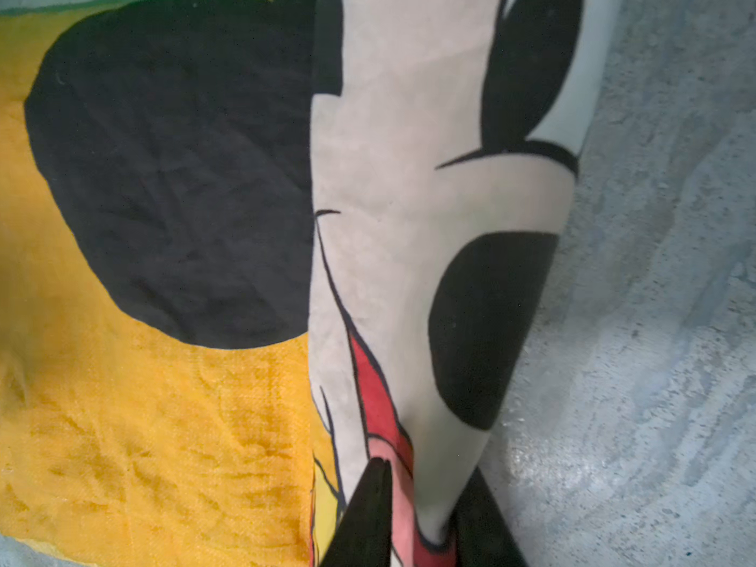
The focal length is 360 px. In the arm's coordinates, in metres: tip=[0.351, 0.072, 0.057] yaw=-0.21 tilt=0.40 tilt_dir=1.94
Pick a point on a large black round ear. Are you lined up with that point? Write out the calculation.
Large black round ear: at (168, 178)
Going straight down, the gripper lands at: (439, 388)
Error right in the image ~ -0.121 m
Error up in the image ~ 0.079 m
Image right, in the arm's axes = (cos(yaw), sin(yaw)) = (cos(-0.21), sin(-0.21)) = (0.978, -0.208)
Image up, in the arm's axes = (-sin(yaw), cos(yaw)) = (0.208, 0.978)
Move = error right * image right + error up * image up = -0.121 * (0.978, -0.208) + 0.079 * (0.208, 0.978) = (-0.102, 0.102) m
New position = tip + move = (0.351, 0.072) + (-0.102, 0.102) = (0.249, 0.174) m
Distance to move = sqrt((-0.102)**2 + 0.102**2) = 0.144 m
Lined up (within 0.02 m)? 0.144 >= 0.02, so no
